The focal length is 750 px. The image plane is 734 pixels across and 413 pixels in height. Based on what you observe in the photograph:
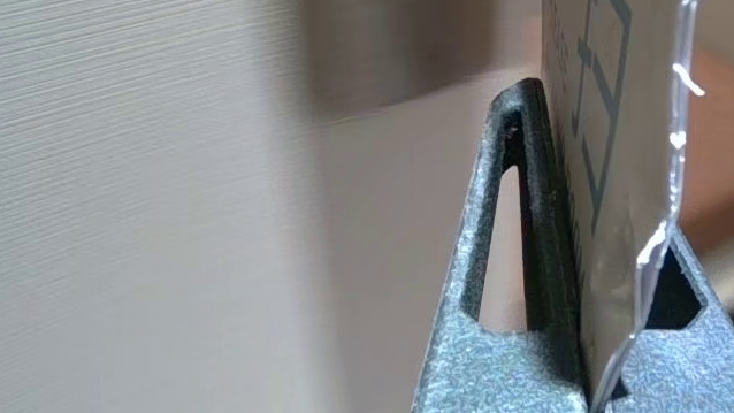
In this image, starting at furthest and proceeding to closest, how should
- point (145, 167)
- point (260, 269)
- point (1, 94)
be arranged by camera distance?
1. point (260, 269)
2. point (145, 167)
3. point (1, 94)

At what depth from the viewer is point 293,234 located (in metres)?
0.257

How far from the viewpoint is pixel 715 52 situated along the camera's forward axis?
3.053 ft

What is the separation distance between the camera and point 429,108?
26.2 cm

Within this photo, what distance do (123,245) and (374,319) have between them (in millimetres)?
109

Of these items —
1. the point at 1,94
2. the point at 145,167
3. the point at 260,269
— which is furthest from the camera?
the point at 260,269

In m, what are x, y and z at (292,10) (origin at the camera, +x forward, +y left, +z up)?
(0.207, 0.020, 0.054)

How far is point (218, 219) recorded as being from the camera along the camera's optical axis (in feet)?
0.780

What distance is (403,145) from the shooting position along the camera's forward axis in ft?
0.864

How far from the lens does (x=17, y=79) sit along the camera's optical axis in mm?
187

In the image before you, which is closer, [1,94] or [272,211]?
[1,94]

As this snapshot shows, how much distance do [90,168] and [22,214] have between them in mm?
19

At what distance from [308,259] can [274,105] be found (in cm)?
6.2

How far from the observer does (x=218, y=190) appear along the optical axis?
0.233 meters

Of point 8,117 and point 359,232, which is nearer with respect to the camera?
point 8,117

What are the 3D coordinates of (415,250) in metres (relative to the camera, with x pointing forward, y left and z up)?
(0.296, -0.020, -0.017)

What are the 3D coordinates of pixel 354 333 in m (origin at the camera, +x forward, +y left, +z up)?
(0.298, 0.003, -0.048)

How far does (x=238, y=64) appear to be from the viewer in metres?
0.215

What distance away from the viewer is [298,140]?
0.239 m

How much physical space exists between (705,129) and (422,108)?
638mm

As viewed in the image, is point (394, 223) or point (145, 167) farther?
point (394, 223)

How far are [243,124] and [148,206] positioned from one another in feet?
0.113

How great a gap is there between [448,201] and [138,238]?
4.59 inches
